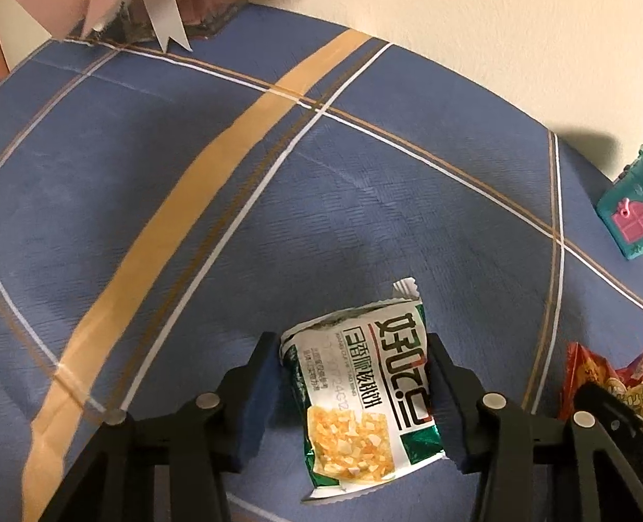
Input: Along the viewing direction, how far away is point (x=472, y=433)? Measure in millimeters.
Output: 63 mm
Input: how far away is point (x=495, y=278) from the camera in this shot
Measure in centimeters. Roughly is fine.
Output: 17 cm
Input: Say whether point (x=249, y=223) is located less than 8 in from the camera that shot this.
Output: Yes
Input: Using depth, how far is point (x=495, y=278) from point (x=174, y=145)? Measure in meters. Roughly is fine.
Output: 0.21 m
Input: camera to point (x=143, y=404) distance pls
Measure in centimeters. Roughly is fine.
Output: 12 cm
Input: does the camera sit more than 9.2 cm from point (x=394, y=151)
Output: Yes
